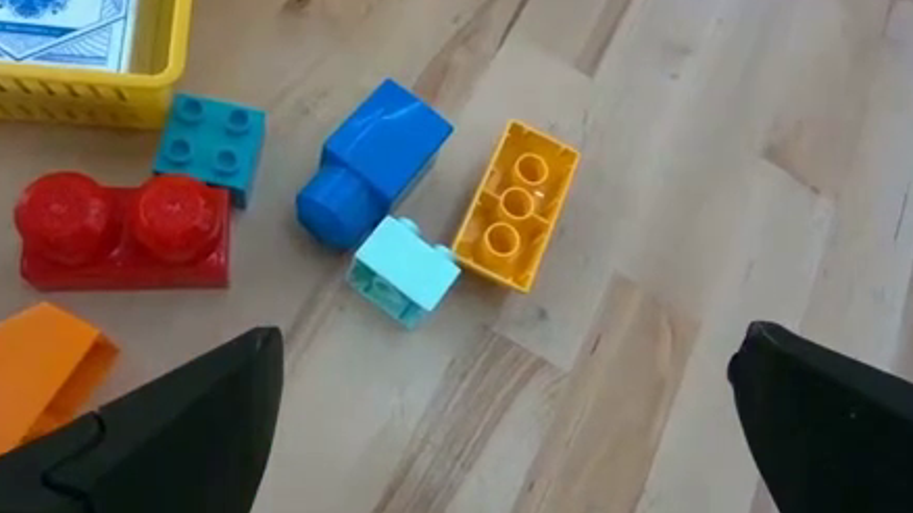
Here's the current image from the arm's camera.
A list of the two items meant to run from left to right was accidentally written right to left. Which item heads that mistaken list, the yellow rectangular plastic brick @ 511,217 or the blue brick @ 211,147? -> The yellow rectangular plastic brick.
To swap the blue brick @ 211,147 and the yellow rectangular plastic brick @ 511,217, which way should someone at the camera slide the blue brick @ 211,147, right or left? -> Right.
